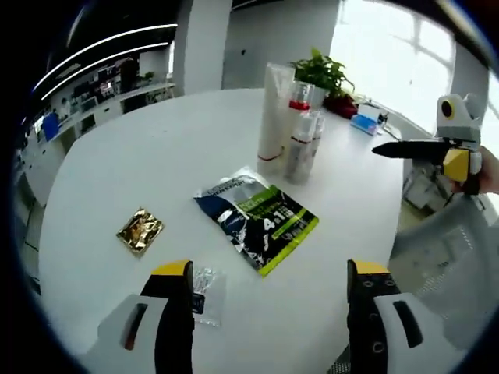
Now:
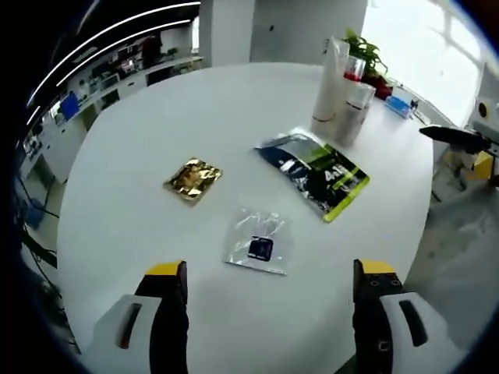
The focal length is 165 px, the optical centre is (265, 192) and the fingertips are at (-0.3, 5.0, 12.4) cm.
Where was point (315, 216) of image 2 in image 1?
[250, 270]
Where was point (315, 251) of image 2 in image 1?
[247, 306]
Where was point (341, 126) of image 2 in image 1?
[289, 162]
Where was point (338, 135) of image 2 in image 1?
[288, 172]
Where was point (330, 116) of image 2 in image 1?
[278, 152]
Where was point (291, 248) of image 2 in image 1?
[222, 304]
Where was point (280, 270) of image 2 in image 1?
[212, 323]
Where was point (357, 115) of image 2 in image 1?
[305, 149]
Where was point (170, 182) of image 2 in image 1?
[121, 233]
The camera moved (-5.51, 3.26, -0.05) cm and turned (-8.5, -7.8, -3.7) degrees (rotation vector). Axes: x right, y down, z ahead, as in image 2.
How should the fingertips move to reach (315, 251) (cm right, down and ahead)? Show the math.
Match in image 1: (247, 306)
Lens distortion: too large to triangulate
Depth by eye ≈ 15.4 cm
Right of the camera ≈ 5.0 cm
Down from the camera ≈ 6.0 cm
From the fingertips = (right, down, depth) − fingertips = (5.0, 6.0, 15.4) − (-0.3, 5.0, 12.4) = (5.3, 1.0, 3.0) cm
Would closing now pinch that exact spot? no
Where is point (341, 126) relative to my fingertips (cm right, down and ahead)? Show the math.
Match in image 1: (289, 162)
Lens distortion: too large to triangulate
Depth by eye ≈ 25.1 cm
Right of the camera ≈ 13.2 cm
Down from the camera ≈ -11.5 cm
From the fingertips = (right, down, depth) − fingertips = (13.2, -11.5, 25.1) − (-0.3, 5.0, 12.4) = (13.5, -16.5, 12.7) cm
Would closing now pinch that exact spot? no
